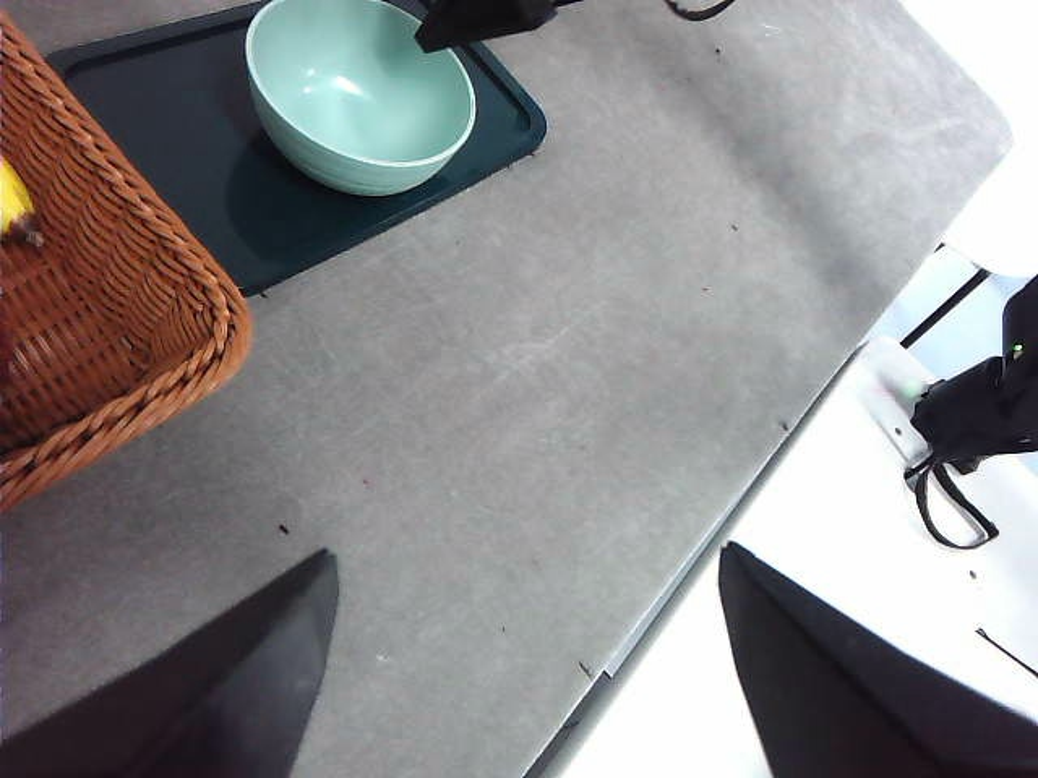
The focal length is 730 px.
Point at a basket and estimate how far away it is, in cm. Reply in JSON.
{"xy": [124, 320], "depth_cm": 32.8}
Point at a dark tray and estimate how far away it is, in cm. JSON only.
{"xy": [167, 88], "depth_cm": 40.4}
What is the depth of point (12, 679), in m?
0.272
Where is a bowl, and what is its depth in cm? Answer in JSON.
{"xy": [368, 112], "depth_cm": 45.1}
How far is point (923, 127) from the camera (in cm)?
74.7
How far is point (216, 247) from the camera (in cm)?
37.4
